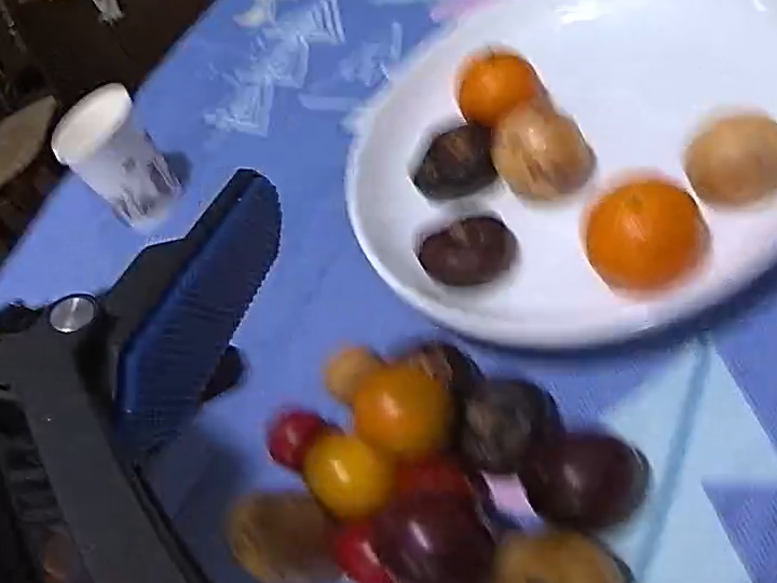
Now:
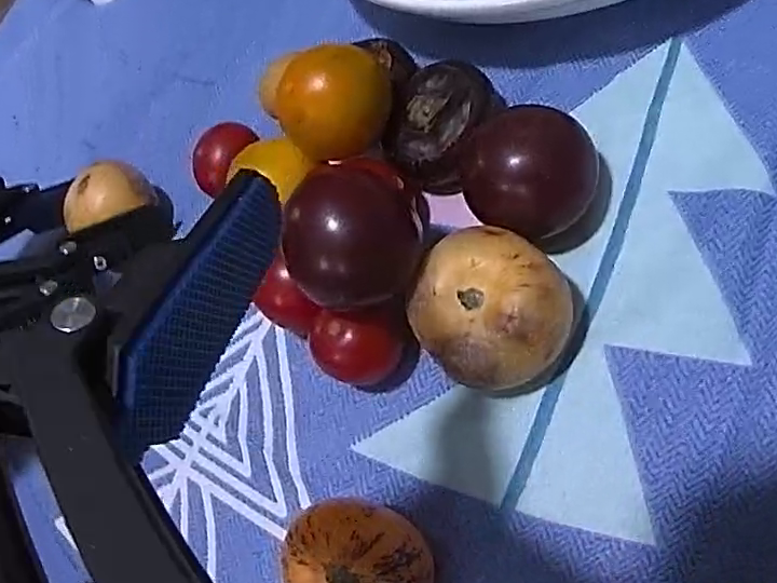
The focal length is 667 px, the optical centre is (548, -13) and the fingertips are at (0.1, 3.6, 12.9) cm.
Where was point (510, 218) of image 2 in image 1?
[566, 517]
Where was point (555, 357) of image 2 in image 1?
out of view
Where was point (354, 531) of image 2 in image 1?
out of view
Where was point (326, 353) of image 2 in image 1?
out of view
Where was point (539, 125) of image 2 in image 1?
[590, 452]
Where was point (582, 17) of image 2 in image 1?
[625, 337]
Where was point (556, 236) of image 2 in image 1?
[606, 528]
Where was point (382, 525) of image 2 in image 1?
out of view
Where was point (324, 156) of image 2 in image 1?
[397, 459]
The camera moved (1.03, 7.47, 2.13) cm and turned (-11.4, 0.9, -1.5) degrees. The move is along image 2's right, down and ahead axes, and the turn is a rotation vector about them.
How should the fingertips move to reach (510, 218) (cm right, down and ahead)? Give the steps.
Match in image 1: (566, 517)
Lens distortion: too large to triangulate
Depth by eye: about 17.2 cm
Right of the camera: about -1.0 cm
Down from the camera: about 6.2 cm
From the fingertips = (right, down, depth) - fingertips = (-1.0, 6.2, 17.2) - (0.1, 3.6, 12.9) = (-1.1, 2.6, 4.3) cm
Between the fingers? no
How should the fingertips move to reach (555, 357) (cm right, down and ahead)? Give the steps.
Match in image 1: out of view, so can't triangulate
Depth by eye: about 15.1 cm
Right of the camera: about 0.2 cm
Down from the camera: about 9.4 cm
From the fingertips = (right, down, depth) - fingertips = (0.2, 9.4, 15.1) - (0.1, 3.6, 12.9) = (0.1, 5.8, 2.2) cm
Between the fingers? no
